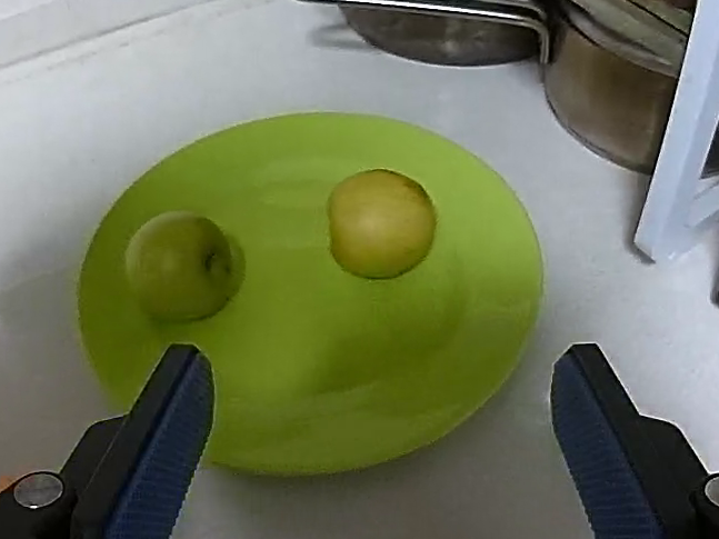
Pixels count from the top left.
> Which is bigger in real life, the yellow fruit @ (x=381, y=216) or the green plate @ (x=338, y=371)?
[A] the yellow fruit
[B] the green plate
[B] the green plate
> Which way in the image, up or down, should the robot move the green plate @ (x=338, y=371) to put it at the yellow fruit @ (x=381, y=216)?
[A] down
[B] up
[B] up
